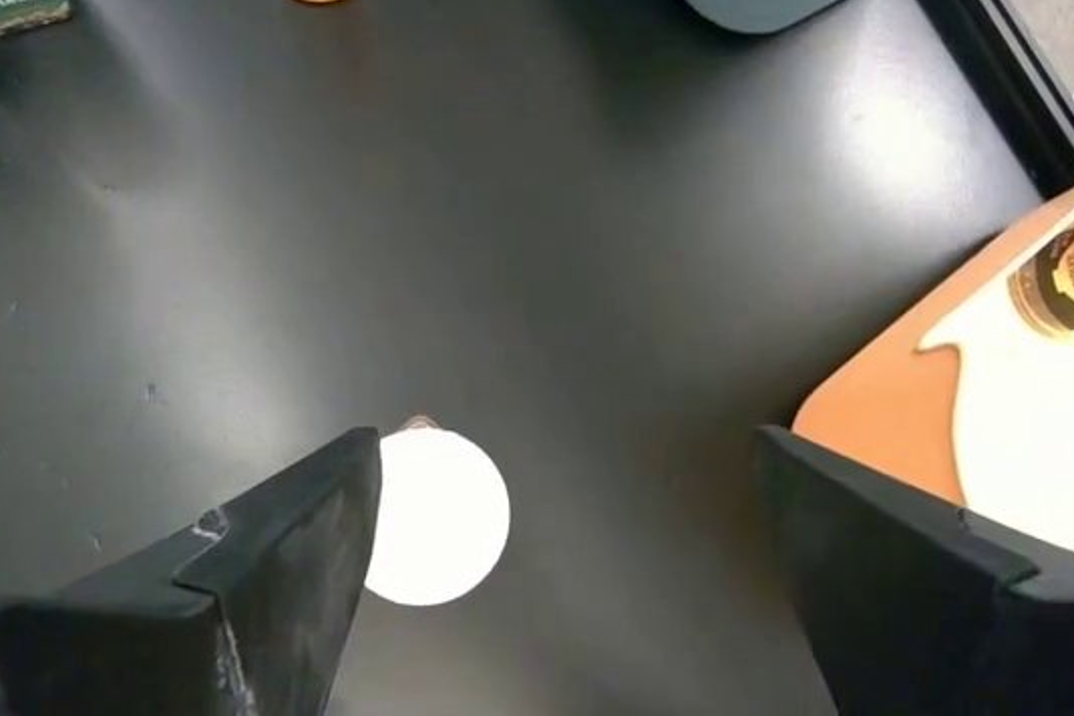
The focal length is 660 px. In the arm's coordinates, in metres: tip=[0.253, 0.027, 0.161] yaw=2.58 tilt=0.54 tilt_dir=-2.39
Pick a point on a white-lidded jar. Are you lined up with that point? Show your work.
White-lidded jar: pixel (427, 519)
Going straight down, the gripper lands at: (480, 459)
Gap right in the picture ≈ -0.024 m
Gap up in the picture ≈ -0.015 m
Picture right, in the arm's axes = (cos(yaw), sin(yaw)) = (cos(2.58), sin(2.58)) = (-0.846, 0.533)
Picture up, in the arm's axes = (-sin(yaw), cos(yaw)) = (-0.533, -0.846)
Move = gap right · picture right + gap up · picture up = -0.024 · (-0.846, 0.533) + (-0.015) · (-0.533, -0.846) = (0.028, 0.000) m
Target = tip + move = (0.253, 0.027) + (0.028, 0.000) = (0.281, 0.027) m
Length of the move = √(0.028² + 0.000²) = 0.028 m
Lined up (within 0.02 m)? 0.028 ≥ 0.02, so no
